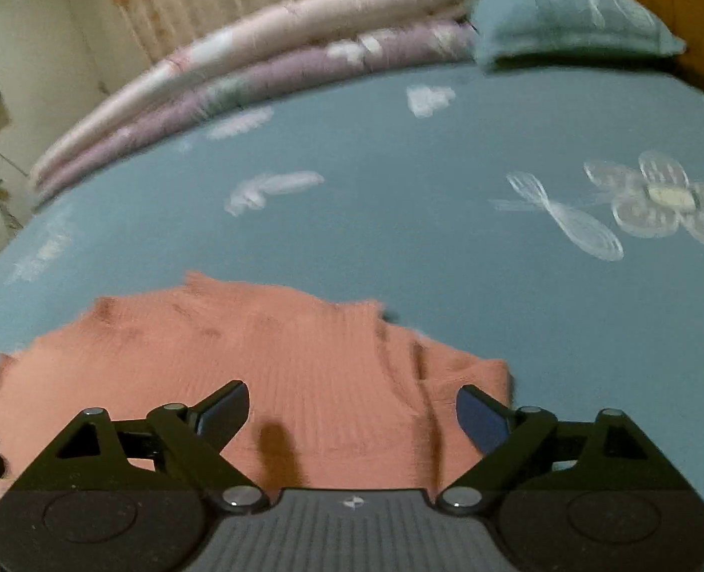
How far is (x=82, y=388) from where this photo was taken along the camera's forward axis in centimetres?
22.0

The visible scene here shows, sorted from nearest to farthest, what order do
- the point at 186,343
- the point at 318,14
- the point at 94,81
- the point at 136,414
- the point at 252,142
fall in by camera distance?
the point at 136,414 < the point at 186,343 < the point at 252,142 < the point at 318,14 < the point at 94,81

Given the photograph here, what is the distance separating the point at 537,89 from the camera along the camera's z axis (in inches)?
17.34

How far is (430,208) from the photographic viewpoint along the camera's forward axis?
0.282 m

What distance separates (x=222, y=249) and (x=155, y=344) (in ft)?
0.388

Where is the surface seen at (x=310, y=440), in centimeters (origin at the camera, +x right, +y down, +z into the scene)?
(-1.8, 6.7, 15.0)

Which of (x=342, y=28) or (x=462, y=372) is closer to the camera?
(x=462, y=372)

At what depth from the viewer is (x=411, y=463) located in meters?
0.128

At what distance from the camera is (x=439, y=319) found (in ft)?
0.658

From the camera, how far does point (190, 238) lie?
363 mm

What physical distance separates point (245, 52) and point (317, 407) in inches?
32.99

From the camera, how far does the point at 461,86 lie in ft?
1.658

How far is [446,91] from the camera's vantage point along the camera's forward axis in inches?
19.66

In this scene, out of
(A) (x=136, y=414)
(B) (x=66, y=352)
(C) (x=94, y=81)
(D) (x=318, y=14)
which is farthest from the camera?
(C) (x=94, y=81)

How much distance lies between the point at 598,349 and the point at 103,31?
3174mm

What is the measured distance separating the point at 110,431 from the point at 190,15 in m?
2.703

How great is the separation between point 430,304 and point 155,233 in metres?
0.358

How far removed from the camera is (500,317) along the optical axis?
0.189 meters

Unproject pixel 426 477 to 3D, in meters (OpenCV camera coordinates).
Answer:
(0.028, 0.073, 0.127)

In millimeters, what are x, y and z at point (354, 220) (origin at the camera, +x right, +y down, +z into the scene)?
(2, -53, 297)

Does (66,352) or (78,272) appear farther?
(78,272)

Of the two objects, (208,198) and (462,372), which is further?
(208,198)

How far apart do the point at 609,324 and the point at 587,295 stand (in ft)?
0.077
